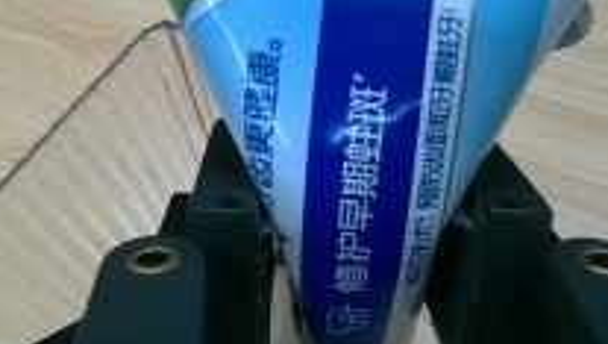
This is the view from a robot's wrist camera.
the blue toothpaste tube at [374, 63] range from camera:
7.1 cm
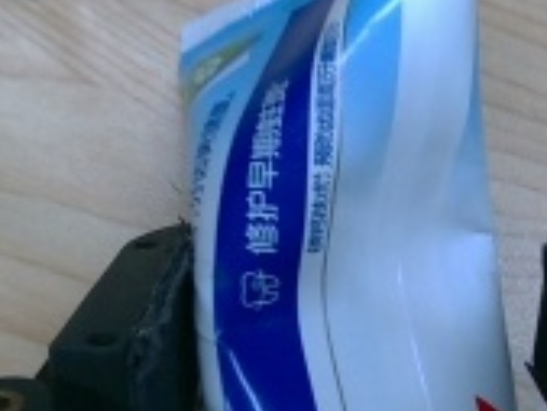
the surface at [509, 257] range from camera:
12.3 cm
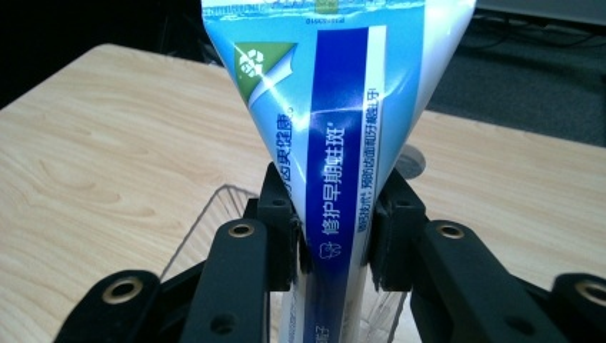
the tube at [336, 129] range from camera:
7.3 cm
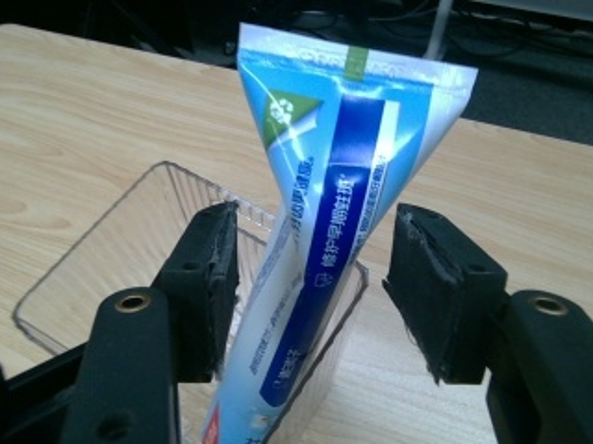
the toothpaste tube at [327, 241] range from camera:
10.4 cm
